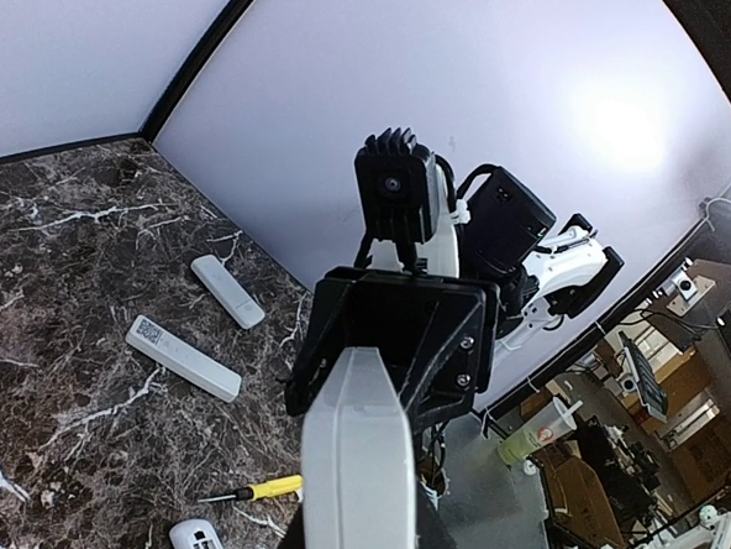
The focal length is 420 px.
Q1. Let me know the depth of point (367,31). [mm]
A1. 707

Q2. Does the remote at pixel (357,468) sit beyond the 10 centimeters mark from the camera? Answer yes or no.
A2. no

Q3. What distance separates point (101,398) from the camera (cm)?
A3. 35.6

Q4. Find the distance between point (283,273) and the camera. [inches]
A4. 31.4

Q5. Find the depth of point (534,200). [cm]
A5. 26.6

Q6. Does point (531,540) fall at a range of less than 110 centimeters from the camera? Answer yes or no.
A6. yes

